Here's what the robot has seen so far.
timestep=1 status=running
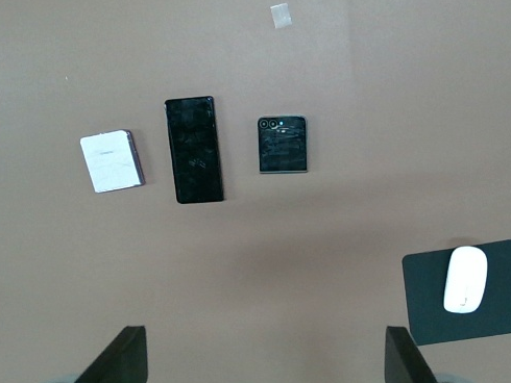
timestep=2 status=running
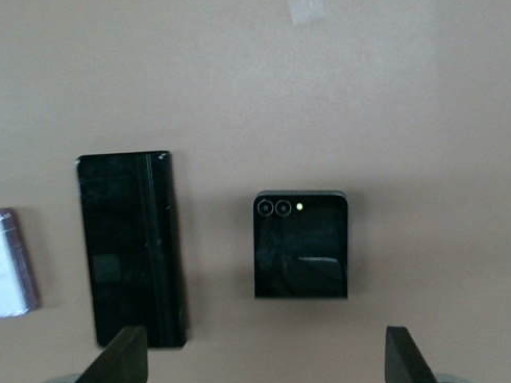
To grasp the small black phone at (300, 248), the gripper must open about 7 cm.
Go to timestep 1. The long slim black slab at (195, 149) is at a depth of 60 cm.
